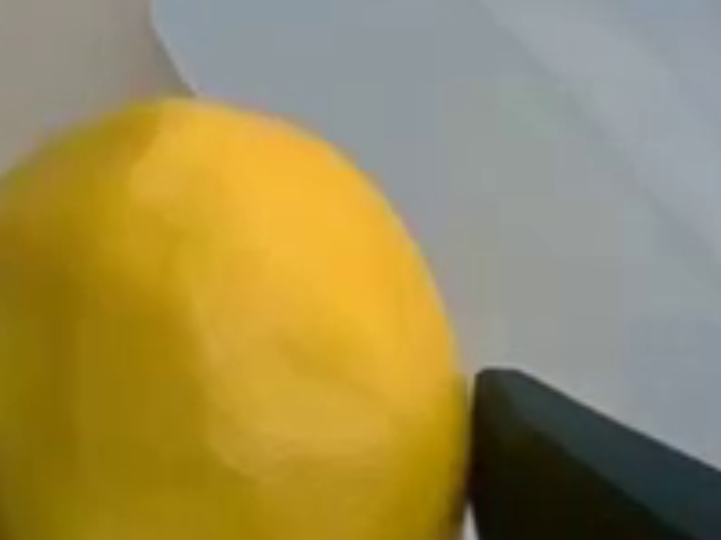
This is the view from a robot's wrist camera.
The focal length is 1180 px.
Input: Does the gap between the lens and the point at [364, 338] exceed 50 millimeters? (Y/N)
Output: Y
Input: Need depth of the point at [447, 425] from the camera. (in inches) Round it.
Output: ~4 inches
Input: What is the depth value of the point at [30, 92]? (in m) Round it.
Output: ~0.16 meters
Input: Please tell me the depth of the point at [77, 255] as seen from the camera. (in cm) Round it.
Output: ~9 centimeters
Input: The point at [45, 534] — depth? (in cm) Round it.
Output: ~9 centimeters
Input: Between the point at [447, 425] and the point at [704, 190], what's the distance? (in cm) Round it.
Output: ~11 centimeters
